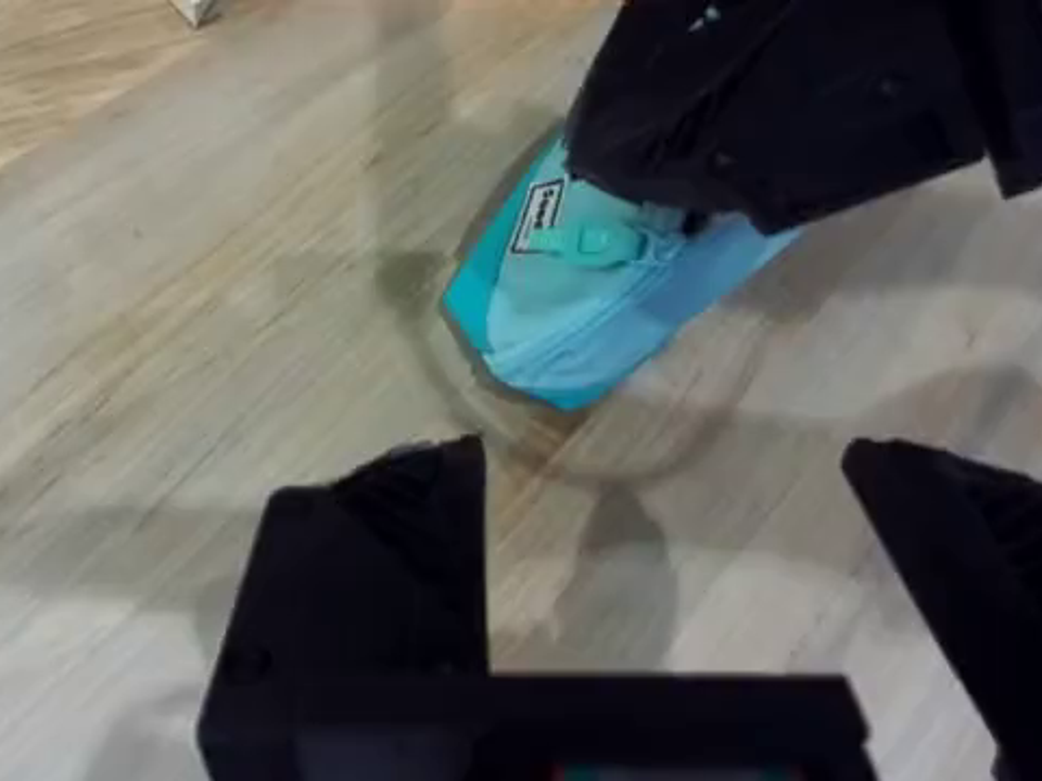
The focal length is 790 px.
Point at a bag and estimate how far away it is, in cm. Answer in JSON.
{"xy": [582, 306], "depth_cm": 27.5}
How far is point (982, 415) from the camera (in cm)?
41.2
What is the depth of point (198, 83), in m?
0.33
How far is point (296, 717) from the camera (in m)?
0.10
